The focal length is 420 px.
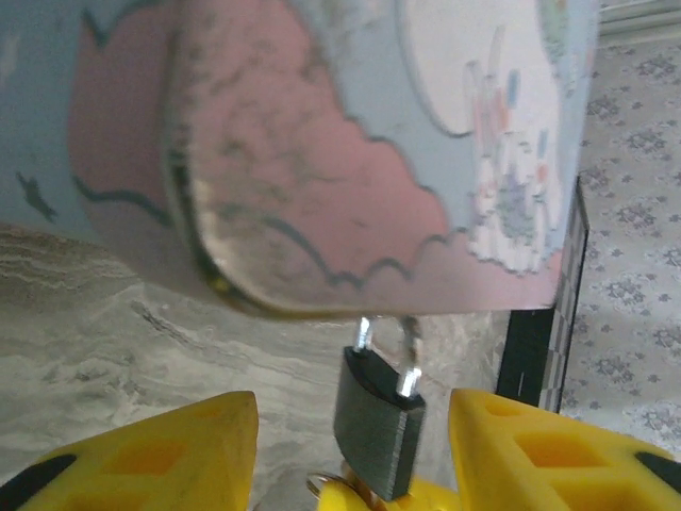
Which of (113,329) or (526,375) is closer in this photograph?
(113,329)

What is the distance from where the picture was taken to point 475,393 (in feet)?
0.280

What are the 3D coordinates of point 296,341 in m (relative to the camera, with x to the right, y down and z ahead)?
(-0.018, 0.031, 0.154)

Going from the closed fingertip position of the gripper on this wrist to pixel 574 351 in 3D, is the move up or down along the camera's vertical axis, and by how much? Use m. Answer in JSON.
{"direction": "down", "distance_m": 0.113}

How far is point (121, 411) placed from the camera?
102 mm

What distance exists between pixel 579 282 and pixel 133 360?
0.571 m

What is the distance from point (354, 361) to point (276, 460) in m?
0.068

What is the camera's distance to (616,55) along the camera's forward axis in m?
0.668

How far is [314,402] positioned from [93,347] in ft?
0.307

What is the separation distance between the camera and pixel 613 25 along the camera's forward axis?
0.660 metres

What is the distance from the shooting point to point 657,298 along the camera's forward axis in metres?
0.596

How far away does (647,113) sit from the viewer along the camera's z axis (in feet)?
2.082

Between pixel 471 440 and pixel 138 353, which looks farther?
pixel 138 353

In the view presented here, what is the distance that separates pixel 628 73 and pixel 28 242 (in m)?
0.820

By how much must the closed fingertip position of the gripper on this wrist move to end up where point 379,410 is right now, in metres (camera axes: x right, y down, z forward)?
(0.007, 0.003, 0.009)

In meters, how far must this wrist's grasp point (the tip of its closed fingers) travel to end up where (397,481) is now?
0.028

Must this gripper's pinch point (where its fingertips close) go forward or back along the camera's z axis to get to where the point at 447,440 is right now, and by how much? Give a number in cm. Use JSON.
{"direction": "forward", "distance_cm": 21.8}

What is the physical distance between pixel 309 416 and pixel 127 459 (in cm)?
10.5

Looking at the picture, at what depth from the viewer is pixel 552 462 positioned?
0.069 m

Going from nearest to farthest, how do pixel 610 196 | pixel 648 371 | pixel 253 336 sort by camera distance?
pixel 253 336 < pixel 648 371 < pixel 610 196

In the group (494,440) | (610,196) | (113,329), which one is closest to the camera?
(494,440)

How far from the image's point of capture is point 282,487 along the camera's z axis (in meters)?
0.157

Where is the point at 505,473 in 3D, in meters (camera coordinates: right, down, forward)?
(0.024, 0.032, 0.061)

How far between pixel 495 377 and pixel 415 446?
33.8cm

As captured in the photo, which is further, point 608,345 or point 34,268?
point 608,345

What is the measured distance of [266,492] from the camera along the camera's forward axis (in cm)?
15.0

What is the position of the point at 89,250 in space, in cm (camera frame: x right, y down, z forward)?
(-5.7, -0.1, 9.2)
